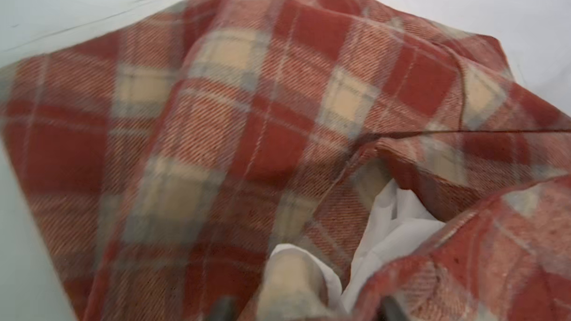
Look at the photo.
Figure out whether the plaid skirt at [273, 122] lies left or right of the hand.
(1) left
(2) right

(1)

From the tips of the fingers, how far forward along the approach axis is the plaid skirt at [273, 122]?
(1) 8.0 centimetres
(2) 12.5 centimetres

(2)

